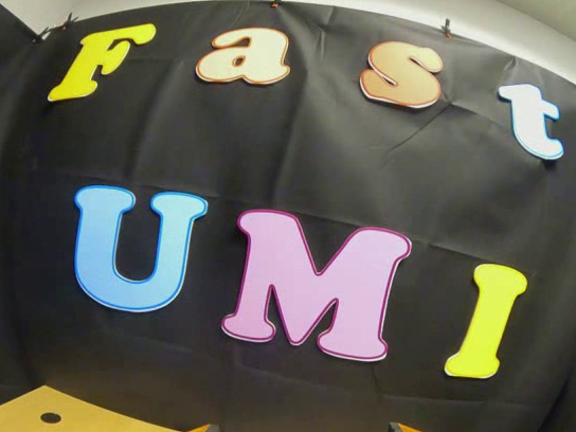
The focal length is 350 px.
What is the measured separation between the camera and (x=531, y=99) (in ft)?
2.288

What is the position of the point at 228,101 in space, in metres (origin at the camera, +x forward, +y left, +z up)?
(0.747, 0.138, 0.312)

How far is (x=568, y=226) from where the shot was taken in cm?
64.1

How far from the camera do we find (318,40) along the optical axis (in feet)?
2.536

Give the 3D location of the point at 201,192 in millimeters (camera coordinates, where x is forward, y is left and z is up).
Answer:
(716, 185, 63)

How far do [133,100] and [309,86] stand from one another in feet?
1.418

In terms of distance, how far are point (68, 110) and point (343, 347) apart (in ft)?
3.162

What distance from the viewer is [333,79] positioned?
0.743 m

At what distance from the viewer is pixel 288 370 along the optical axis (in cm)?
64.3

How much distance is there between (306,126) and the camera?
2.352 ft

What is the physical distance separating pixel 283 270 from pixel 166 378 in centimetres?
39.7

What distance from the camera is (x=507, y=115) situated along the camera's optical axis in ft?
2.271

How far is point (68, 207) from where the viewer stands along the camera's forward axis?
0.712 m

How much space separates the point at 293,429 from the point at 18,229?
0.893 m

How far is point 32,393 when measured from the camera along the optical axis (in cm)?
59.5

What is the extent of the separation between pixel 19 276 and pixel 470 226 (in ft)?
3.603

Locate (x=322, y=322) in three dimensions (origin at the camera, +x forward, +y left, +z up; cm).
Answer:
(65.3, -7.1, -24.4)

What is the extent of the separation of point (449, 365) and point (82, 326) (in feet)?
2.895
